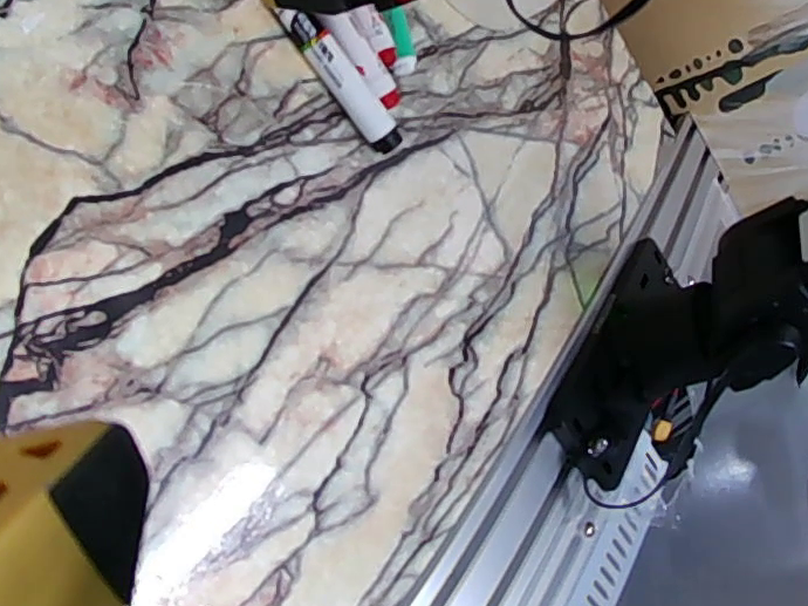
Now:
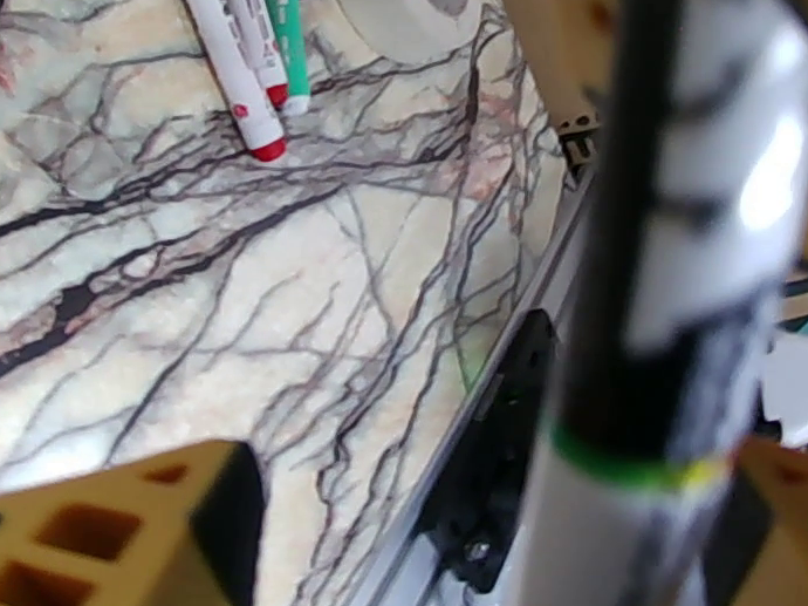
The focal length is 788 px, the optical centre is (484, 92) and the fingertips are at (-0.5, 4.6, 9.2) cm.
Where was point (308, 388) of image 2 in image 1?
[436, 298]
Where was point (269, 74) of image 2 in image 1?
[379, 40]
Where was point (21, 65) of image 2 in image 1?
[176, 46]
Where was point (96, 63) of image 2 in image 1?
[236, 42]
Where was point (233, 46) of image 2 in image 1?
[345, 19]
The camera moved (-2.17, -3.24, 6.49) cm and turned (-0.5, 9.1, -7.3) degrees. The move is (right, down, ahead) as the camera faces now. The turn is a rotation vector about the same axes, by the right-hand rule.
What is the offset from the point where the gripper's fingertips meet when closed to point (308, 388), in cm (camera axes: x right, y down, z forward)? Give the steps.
Same point in image 1: (436, 298)
Lens distortion: too large to triangulate
Depth by eye ≈ 30.2 cm
Right of the camera ≈ -7.3 cm
Down from the camera ≈ 12.2 cm
From the fingertips = (right, down, depth) - fingertips = (-7.3, 12.2, 30.2) - (-0.5, 4.6, 9.2) = (-6.8, 7.6, 21.0) cm
Between the fingers? no
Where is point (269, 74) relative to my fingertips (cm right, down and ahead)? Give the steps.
Same point in image 1: (379, 40)
Lens distortion: small
Corrected for the turn = (379, 40) rotated by (0.5, -9.1, 7.3) degrees = (256, 10)
Parallax in y = 10 - 74 = -64 px
Pixels from centre = 10 - 92 = -82 px
Depth = (focal length * move down - pixels from centre * move ahead) / parallax = (788 * (-3.24) - (-82) * 6.49) / (-64) = (-2553.12 - (-532.18)) / (-64) = -2020.94 / (-64) = 31.6 cm
Right of the camera ≈ -8.9 cm
Down from the camera ≈ -0.8 cm
From the fingertips = (right, down, depth) - fingertips = (-8.9, -0.8, 31.6) - (-0.5, 4.6, 9.2) = (-8.4, -5.4, 22.4) cm
Between the fingers? no
